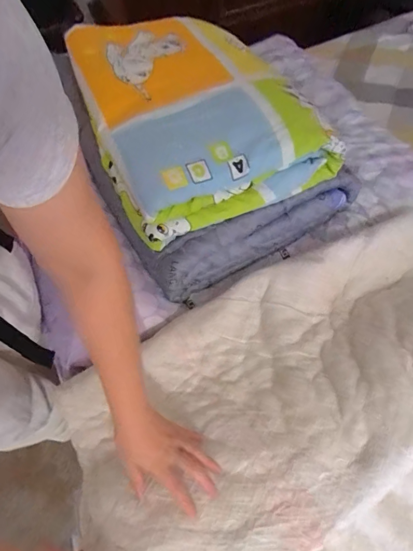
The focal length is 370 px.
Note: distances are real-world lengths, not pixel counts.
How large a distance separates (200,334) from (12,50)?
561 millimetres

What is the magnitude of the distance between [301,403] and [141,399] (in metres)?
0.28

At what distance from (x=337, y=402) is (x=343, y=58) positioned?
119.5 cm

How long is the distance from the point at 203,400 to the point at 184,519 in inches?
7.24

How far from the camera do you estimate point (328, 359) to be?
0.66 m

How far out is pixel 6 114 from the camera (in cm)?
23.3

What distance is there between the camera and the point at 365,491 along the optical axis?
1.693ft

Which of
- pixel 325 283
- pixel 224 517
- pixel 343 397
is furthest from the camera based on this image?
pixel 325 283

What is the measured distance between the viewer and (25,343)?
622 millimetres

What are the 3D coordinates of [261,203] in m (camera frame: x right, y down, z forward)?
(0.102, -0.133, 0.681)

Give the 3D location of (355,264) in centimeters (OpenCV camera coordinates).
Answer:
(31.6, -2.4, 78.7)

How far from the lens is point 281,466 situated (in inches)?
21.48

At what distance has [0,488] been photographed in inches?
45.91

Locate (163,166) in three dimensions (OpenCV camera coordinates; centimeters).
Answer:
(-7.4, -18.7, 63.7)

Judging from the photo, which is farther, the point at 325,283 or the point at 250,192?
the point at 325,283

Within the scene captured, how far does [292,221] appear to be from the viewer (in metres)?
0.76

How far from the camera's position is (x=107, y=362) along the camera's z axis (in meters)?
0.45

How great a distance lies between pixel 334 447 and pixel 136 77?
0.77 m

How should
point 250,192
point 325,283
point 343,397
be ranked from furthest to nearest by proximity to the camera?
point 325,283 → point 250,192 → point 343,397

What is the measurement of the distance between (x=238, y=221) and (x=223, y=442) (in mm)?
388

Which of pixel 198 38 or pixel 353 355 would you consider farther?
pixel 198 38

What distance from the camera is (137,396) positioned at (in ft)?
1.58
